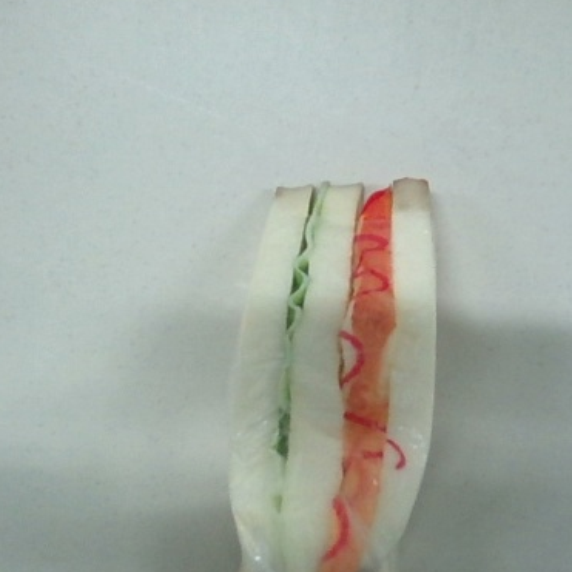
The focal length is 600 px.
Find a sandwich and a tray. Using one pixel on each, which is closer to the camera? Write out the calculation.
Sandwich: at (335, 390), depth: about 14.0 cm
Tray: at (57, 298), depth: about 19.1 cm
Depths: 14.0 < 19.1
Closer: sandwich
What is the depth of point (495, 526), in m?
0.216
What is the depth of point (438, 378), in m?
0.201
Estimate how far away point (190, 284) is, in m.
0.191
